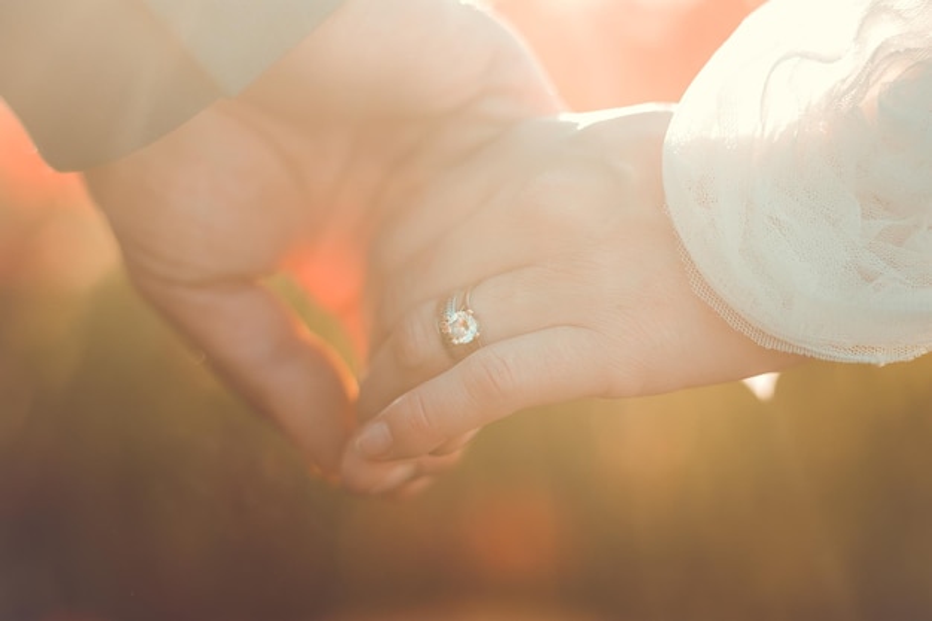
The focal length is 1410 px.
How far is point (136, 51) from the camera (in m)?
0.404
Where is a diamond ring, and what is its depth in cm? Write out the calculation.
Position in the image: (459, 325)
Opposite edges: (453, 292), (463, 356)
Apparent span = sqrt((463 - 453)**2 + (356 - 292)**2) = 65 px
Physical span ~ 1.9 cm
Depth = focal length * physical span / apparent span = 1410 * 1.9 / 65 = 41.2 cm
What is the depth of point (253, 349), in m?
0.466
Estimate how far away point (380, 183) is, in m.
0.468
